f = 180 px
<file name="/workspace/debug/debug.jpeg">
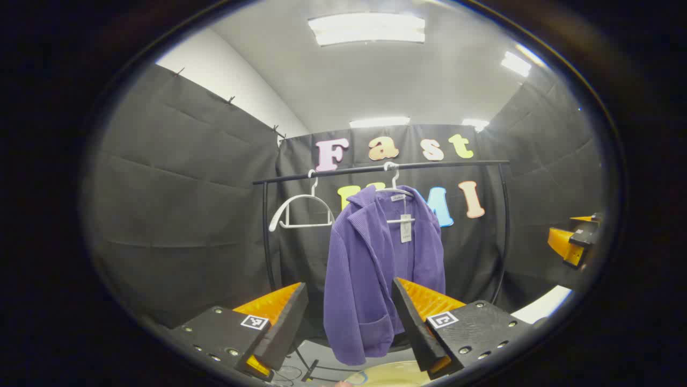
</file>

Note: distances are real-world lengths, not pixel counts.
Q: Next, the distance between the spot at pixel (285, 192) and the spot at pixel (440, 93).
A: 248.2 cm
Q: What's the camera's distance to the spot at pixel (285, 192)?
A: 135.1 cm
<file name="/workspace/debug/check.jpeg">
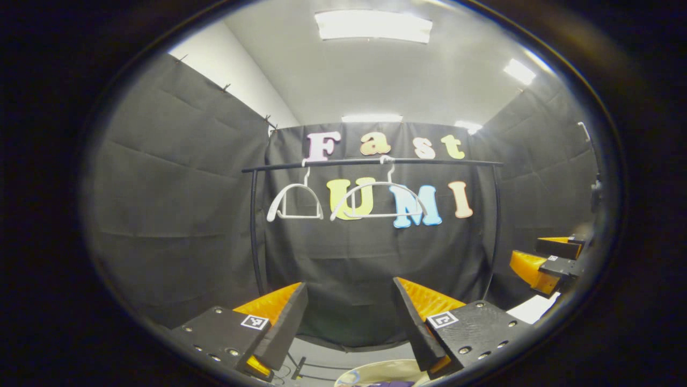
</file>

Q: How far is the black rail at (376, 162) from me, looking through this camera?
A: 55.8 cm
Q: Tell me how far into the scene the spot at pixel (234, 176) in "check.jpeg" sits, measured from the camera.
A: 105.3 cm
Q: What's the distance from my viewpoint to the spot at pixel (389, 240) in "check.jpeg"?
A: 96.7 cm
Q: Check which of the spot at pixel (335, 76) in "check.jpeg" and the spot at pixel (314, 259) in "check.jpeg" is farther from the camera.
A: the spot at pixel (335, 76) in "check.jpeg"
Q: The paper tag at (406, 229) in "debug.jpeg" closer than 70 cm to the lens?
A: yep
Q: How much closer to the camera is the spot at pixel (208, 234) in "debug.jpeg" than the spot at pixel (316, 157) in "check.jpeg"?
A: 56.5 cm
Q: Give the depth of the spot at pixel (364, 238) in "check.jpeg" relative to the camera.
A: 99.7 cm
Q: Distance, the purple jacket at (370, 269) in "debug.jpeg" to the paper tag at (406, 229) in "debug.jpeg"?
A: 20.3 cm
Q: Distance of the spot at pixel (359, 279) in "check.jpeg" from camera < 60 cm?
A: nope
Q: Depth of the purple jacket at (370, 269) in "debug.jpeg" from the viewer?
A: 38.4 cm
